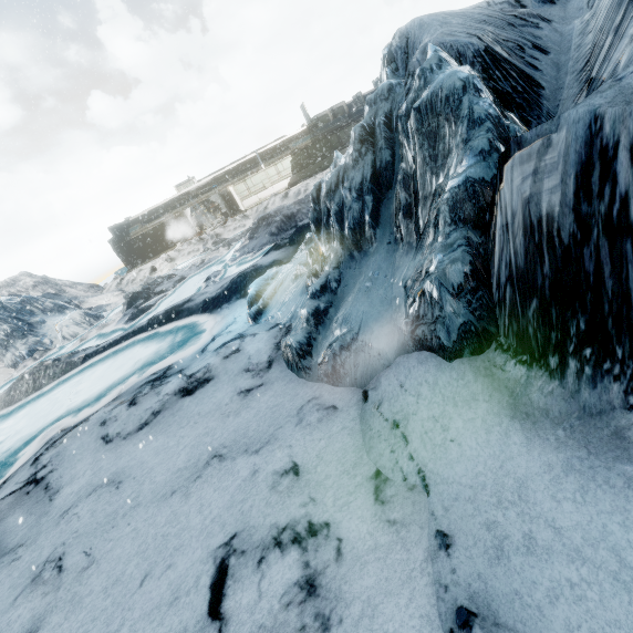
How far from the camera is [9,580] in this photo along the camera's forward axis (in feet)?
20.7

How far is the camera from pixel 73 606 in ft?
17.2

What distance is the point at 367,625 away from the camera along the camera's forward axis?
3338 mm

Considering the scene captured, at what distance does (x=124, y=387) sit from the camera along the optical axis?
12427mm

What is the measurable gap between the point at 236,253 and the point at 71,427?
1549 centimetres

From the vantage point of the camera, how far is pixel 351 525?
13.8ft

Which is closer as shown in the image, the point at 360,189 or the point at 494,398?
the point at 494,398

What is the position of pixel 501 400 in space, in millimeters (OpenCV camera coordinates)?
(2199, 981, 4163)

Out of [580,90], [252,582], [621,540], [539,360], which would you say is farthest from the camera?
[580,90]

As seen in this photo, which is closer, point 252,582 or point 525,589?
point 525,589

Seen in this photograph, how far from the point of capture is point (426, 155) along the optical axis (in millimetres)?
5161

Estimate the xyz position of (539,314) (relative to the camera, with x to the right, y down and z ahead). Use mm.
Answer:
(2347, -24, 3661)

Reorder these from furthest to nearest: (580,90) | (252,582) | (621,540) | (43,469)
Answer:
(43,469), (580,90), (252,582), (621,540)

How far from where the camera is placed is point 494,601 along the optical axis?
9.61ft

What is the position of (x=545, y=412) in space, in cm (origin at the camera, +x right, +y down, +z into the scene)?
(245, 102, 376)

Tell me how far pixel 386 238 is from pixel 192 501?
5.62m

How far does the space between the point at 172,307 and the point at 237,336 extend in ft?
28.2

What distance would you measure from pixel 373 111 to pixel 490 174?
4218 millimetres

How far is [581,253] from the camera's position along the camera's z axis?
3043 millimetres

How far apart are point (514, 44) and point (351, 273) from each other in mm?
5136

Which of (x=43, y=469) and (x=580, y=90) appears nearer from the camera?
(x=580, y=90)

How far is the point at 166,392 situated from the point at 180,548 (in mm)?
5033

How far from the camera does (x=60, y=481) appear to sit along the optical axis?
864 centimetres
